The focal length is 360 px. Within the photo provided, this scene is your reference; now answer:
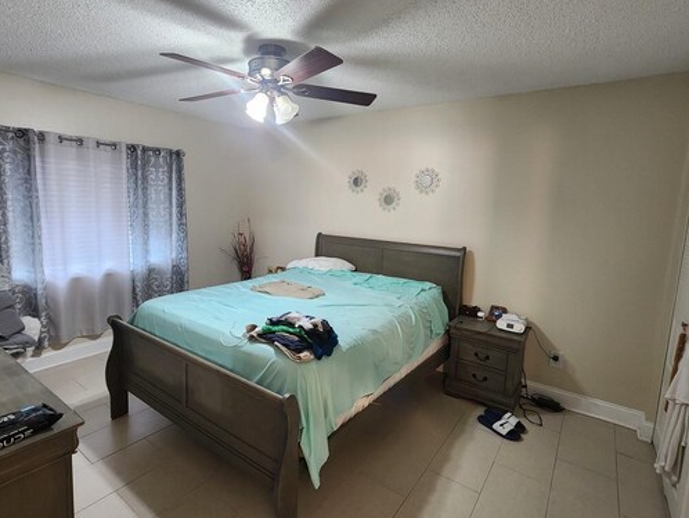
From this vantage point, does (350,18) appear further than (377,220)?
No

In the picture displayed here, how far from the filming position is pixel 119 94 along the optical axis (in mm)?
3279

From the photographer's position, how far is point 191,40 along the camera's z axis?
82.6 inches

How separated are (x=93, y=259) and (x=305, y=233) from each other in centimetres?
223

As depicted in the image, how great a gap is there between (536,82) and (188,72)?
8.60ft

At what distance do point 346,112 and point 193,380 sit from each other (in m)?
3.00

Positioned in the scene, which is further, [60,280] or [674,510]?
[60,280]

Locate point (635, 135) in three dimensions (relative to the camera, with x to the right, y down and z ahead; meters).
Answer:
(2.05, -0.88, 2.65)

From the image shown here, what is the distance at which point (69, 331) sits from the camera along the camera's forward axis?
132 inches

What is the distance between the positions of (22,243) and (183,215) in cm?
144

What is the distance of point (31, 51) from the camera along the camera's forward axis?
2.30 meters

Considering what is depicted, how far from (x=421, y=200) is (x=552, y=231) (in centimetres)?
114

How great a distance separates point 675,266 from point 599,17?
68.7 inches

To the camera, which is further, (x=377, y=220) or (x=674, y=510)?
(x=377, y=220)

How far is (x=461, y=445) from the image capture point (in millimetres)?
2530

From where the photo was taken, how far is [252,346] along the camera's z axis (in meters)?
1.93

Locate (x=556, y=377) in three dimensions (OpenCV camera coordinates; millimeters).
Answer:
(1708, 948, 3079)

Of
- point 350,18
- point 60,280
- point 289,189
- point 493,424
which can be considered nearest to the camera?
point 350,18

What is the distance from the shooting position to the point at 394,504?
2.01 m

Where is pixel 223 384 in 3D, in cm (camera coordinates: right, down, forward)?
(-63, 64, 188)

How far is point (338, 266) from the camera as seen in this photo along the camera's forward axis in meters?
3.87

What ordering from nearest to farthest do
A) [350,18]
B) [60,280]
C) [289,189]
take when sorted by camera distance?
[350,18], [60,280], [289,189]

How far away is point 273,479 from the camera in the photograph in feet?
5.71
